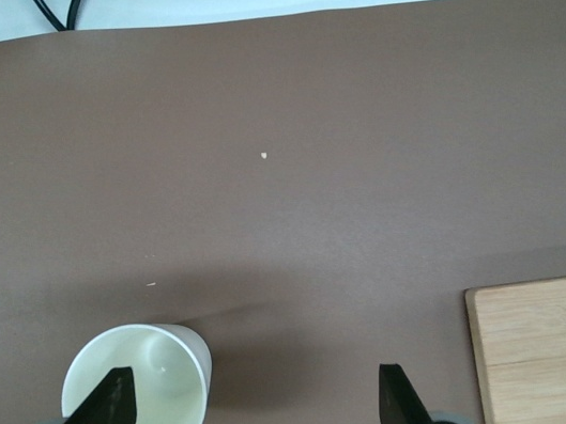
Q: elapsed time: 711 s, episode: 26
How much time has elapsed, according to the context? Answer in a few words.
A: 711 s
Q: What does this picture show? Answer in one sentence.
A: A brown surface seen from above with a white cup at the lower left, part of a light wooden board at the lower right, and two black gripper fingers at the bottom edge.
Q: Say whether the wooden cutting board at pixel (538, 339) is located less than 20 cm from the camera that shot this. Yes or no?
A: no
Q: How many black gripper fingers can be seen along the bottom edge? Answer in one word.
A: Two
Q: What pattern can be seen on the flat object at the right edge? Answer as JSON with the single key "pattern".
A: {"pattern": "wood grain"}
